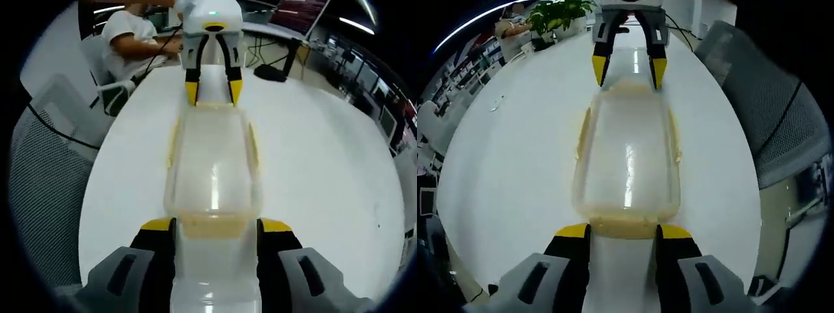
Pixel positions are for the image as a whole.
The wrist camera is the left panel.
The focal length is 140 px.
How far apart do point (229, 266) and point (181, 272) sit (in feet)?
0.163

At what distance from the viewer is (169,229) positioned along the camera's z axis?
0.085 metres

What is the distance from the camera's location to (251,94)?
0.863 feet

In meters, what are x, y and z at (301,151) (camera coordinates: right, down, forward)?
(0.141, -0.012, 0.191)

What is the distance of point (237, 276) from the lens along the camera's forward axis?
103 mm

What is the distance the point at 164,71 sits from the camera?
317mm

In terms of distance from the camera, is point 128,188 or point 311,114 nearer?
point 128,188

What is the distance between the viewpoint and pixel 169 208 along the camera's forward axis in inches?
5.47

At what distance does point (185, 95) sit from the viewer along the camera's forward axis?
248mm

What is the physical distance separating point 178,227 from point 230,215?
0.056 metres

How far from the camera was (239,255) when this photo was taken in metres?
0.116

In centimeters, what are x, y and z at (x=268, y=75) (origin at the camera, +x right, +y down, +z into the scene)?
(15.0, -22.5, 30.8)

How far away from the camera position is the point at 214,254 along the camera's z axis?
0.116 meters

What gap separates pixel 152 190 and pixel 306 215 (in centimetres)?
19.6

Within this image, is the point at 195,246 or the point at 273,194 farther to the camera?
the point at 273,194

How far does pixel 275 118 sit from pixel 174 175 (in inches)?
7.73

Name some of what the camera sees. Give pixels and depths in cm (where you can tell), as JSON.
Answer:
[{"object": "table", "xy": [325, 163], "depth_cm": 18.1}, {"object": "clear container", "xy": [212, 166]}]

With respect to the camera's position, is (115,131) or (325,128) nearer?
(115,131)
